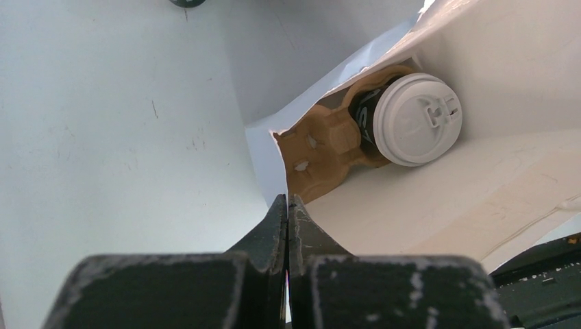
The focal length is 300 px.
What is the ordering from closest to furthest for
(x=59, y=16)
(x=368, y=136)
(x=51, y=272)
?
(x=368, y=136)
(x=51, y=272)
(x=59, y=16)

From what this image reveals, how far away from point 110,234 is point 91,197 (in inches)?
2.13

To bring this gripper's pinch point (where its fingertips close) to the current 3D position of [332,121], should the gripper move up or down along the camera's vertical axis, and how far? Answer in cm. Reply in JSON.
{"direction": "up", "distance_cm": 6.7}

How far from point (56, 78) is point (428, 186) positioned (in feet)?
1.583

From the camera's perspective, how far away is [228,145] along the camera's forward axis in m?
0.390

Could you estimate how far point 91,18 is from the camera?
0.401 metres

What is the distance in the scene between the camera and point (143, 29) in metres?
0.401

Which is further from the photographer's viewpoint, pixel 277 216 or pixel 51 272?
pixel 51 272

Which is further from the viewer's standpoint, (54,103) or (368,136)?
(54,103)

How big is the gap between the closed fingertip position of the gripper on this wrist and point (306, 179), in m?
0.210

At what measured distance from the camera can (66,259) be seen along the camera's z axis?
1.227ft

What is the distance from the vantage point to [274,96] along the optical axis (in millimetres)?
397

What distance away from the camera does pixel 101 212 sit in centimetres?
38.0

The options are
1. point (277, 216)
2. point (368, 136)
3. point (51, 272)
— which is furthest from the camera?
point (51, 272)

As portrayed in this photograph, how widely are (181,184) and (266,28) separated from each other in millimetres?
240

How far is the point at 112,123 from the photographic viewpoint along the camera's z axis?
0.390m

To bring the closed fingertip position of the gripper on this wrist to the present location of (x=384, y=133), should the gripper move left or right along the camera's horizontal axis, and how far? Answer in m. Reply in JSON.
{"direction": "right", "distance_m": 0.091}

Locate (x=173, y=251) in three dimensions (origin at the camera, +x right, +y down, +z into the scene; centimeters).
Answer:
(-15.2, 11.1, 37.8)

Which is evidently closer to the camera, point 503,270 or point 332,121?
point 332,121

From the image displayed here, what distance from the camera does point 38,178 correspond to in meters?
0.382

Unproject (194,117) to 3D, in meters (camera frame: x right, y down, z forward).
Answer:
(-0.130, -0.064, 0.392)

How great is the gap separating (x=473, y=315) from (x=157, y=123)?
0.418m

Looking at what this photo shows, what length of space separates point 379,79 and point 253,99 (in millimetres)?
166

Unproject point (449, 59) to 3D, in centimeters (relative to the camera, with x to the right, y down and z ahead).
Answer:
(16.5, -11.1, 30.6)

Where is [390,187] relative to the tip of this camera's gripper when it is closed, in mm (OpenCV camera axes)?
(105, 5, 161)

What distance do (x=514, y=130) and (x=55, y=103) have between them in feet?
1.781

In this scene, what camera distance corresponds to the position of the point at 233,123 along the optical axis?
0.393m
